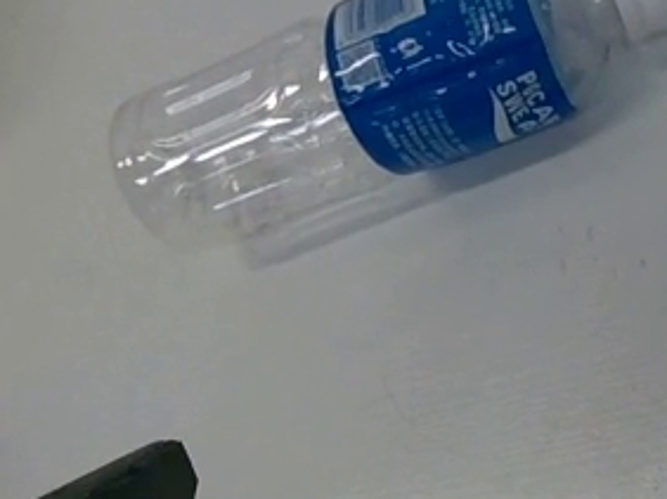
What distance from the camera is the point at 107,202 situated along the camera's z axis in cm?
46.1

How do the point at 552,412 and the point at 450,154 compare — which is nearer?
the point at 552,412

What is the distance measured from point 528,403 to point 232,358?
133 mm

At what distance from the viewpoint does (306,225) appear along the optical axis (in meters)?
0.385

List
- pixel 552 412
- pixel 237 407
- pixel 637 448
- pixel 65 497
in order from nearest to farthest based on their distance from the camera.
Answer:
pixel 65 497 → pixel 637 448 → pixel 552 412 → pixel 237 407

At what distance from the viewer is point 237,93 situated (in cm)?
33.8

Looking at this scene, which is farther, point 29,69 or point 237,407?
point 29,69

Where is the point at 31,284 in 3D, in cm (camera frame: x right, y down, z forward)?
(-14.2, 1.9, 47.3)

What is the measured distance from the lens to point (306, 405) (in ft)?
1.166

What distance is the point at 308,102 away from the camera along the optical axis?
329 millimetres

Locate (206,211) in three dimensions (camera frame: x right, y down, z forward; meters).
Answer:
(-0.045, -0.013, 0.354)

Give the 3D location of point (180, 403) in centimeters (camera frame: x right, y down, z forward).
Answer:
(-6.2, 6.4, 39.3)

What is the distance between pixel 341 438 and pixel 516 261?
0.091 m

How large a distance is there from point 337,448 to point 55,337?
0.564 feet

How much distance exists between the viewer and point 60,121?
503 mm

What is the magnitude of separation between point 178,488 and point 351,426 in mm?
195

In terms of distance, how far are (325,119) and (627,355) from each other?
13.0cm

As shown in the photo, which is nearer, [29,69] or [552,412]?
[552,412]

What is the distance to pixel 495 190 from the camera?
337mm

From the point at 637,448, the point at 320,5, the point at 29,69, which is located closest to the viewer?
the point at 637,448

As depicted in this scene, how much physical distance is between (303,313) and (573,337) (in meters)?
0.115

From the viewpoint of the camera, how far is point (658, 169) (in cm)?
30.3

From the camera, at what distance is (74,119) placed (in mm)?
496
